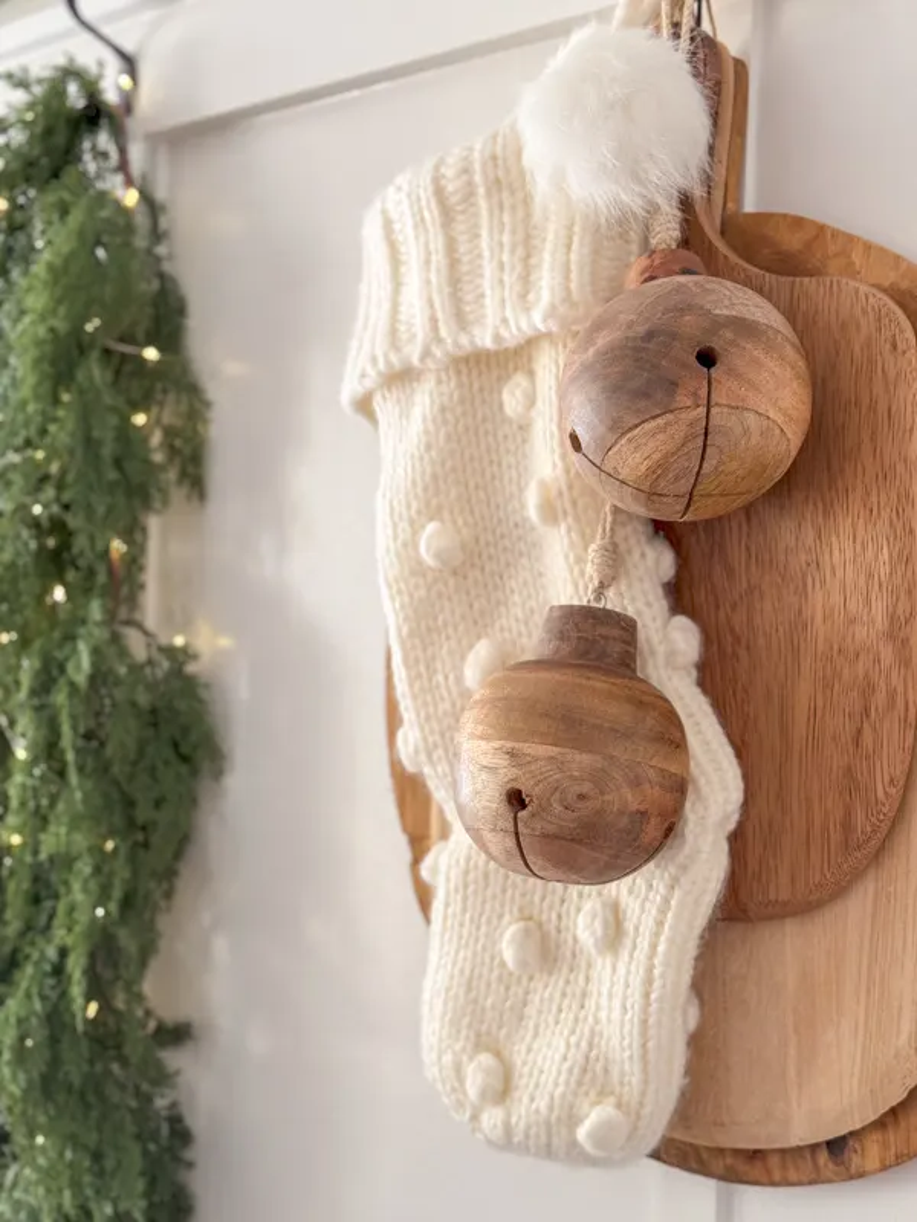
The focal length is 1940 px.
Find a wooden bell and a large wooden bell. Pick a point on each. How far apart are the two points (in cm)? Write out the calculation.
Wooden bell: pixel (573, 756), depth ≈ 82.4 cm
Large wooden bell: pixel (683, 391), depth ≈ 83.4 cm
Gap across the image ≈ 16.4 cm
Depth gap = 83.4 - 82.4 = 1.0 cm
Straight-line distance = sqrt(gap across the image^2 + depth gap^2) = sqrt(16.4^2 + 1.0^2) = 16.4 cm
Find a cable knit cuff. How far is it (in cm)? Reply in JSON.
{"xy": [471, 263], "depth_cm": 94.8}
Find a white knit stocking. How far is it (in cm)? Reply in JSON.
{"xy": [476, 605], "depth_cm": 95.6}
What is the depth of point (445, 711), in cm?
95.6
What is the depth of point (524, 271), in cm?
93.6
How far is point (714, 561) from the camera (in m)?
0.934
